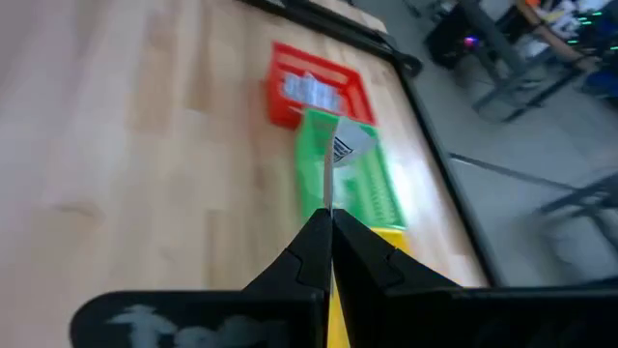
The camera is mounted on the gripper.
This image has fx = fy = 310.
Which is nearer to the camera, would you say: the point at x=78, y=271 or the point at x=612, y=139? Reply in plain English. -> Comparing how far the point at x=78, y=271 and the point at x=612, y=139 are from the camera, the nearer is the point at x=78, y=271.
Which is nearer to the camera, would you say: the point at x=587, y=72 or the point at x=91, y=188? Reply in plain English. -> Comparing how far the point at x=587, y=72 and the point at x=91, y=188 are from the camera, the nearer is the point at x=91, y=188.
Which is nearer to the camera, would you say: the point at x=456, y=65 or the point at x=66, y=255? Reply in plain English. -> Comparing how far the point at x=456, y=65 and the point at x=66, y=255 are from the camera, the nearer is the point at x=66, y=255.
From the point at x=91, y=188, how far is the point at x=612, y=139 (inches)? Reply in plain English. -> The point at x=91, y=188 and the point at x=612, y=139 are 195.0 inches apart.
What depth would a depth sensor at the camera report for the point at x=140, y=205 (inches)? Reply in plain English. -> The range from the camera to the point at x=140, y=205 is 11.3 inches.
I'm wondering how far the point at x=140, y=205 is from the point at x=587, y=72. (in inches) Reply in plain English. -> A string stretched from the point at x=587, y=72 to the point at x=140, y=205 would measure 172.6 inches.
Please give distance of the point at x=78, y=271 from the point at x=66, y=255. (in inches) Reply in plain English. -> The point at x=78, y=271 and the point at x=66, y=255 sit about 0.6 inches from each other.
